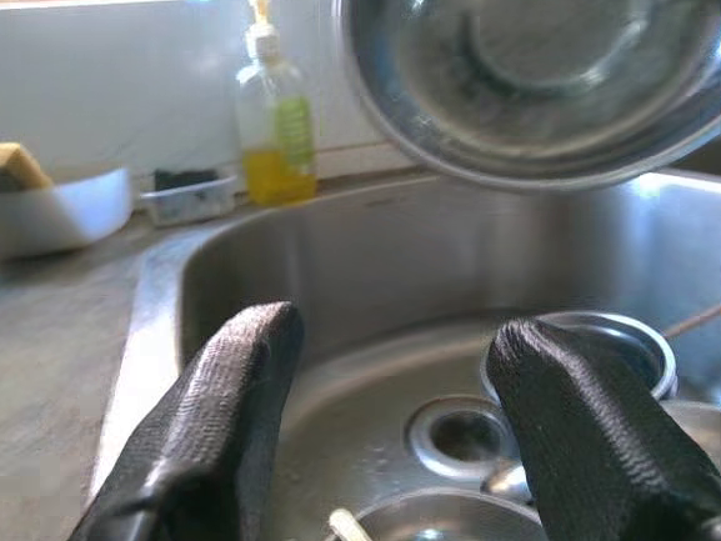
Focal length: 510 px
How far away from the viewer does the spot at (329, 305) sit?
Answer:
The camera sees the spot at (329, 305) at a depth of 52.5 cm.
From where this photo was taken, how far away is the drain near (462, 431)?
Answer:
The depth of the drain near (462, 431) is 47.5 cm.
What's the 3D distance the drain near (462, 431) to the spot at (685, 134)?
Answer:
As the crow flies, the drain near (462, 431) to the spot at (685, 134) is 36.5 cm.
